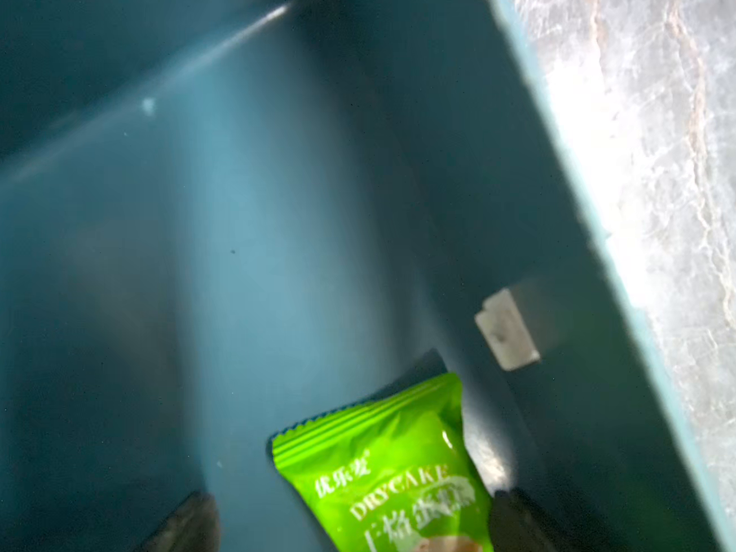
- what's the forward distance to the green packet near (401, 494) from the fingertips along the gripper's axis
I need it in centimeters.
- Roughly 0.8 cm.
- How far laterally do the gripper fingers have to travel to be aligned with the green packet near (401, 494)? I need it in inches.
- Estimate: 0.5 in right.
